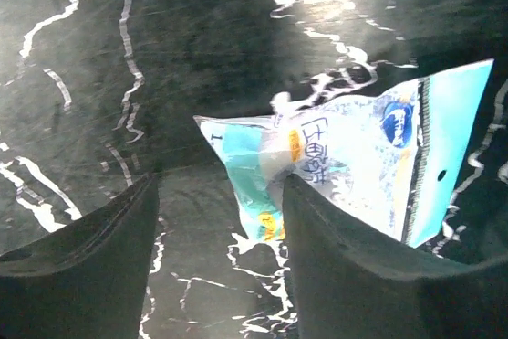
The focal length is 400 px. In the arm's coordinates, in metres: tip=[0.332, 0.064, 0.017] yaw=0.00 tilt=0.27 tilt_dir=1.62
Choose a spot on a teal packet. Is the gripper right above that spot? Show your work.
Teal packet: pixel (375, 148)
Where the gripper would land: (203, 169)
Offset right in the image ≈ 0.058 m
Offset up in the image ≈ 0.018 m
Image right, in the arm's axes = (cos(yaw), sin(yaw)) = (cos(0.00), sin(0.00)) = (1.000, 0.000)
Image up, in the arm's axes = (-sin(yaw), cos(yaw)) = (0.000, 1.000)
Move = offset right × image right + offset up × image up = 0.058 × (1.000, 0.000) + 0.018 × (0.000, 1.000) = (0.058, 0.018) m
New position = tip + move = (0.332, 0.064) + (0.058, 0.018) = (0.390, 0.082) m
Length of the move = √(0.058² + 0.018²) = 0.061 m
Lined up (within 0.02 m)? 0.061 ≥ 0.02, so no
